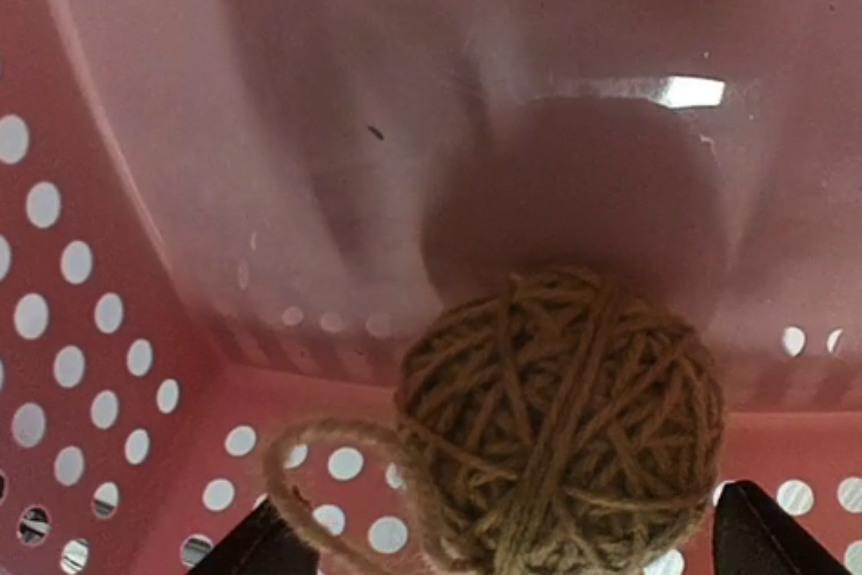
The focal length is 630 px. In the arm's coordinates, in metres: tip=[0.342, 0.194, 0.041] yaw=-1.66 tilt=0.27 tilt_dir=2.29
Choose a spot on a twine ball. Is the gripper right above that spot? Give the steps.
Twine ball: at (561, 421)
Where the gripper would land: (515, 524)
Gap right in the image ≈ 0.006 m
Gap up in the image ≈ 0.026 m
Image right, in the arm's axes = (cos(yaw), sin(yaw)) = (cos(-1.66), sin(-1.66)) = (-0.089, -0.996)
Image up, in the arm's axes = (-sin(yaw), cos(yaw)) = (0.996, -0.089)
Move = gap right × image right + gap up × image up = 0.006 × (-0.089, -0.996) + 0.026 × (0.996, -0.089) = (0.025, -0.008) m
Target = tip + move = (0.342, 0.194) + (0.025, -0.008) = (0.367, 0.186) m
Length of the move = √(0.025² + (-0.008)²) = 0.026 m
Lined up (within 0.02 m)? 0.026 ≥ 0.02, so no
